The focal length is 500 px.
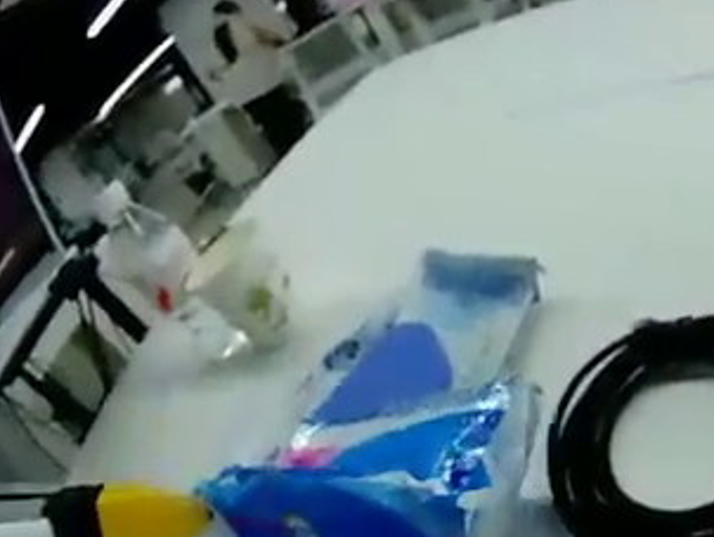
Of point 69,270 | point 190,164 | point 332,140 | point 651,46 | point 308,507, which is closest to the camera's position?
point 308,507

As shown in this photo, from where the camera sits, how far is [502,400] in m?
0.140

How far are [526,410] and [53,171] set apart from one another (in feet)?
17.097

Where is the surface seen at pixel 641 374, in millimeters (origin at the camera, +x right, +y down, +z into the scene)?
(119, 43, 182)

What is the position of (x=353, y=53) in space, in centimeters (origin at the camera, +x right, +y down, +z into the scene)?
(-6.9, -124.0, 271.4)

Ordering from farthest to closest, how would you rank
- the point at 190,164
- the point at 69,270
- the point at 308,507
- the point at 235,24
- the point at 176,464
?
the point at 190,164 > the point at 235,24 > the point at 69,270 > the point at 176,464 > the point at 308,507

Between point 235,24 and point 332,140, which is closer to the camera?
point 332,140

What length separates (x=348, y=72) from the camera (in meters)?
2.763

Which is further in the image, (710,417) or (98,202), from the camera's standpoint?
(98,202)

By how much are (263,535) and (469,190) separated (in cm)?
32.2

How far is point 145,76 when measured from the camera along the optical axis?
4.246m

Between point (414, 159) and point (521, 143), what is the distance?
131mm

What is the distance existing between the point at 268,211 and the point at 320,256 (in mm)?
246

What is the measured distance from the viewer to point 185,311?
398 millimetres

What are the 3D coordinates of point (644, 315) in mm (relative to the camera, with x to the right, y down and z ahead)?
(139, 21, 214)

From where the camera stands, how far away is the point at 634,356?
0.184 meters

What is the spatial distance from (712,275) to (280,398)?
27.9 cm

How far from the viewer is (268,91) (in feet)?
10.479

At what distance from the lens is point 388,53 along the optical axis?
304.6 centimetres

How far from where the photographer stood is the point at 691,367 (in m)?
0.178

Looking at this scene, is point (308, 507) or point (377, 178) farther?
point (377, 178)

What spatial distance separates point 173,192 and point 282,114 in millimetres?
1576

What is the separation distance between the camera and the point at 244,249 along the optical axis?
351 mm
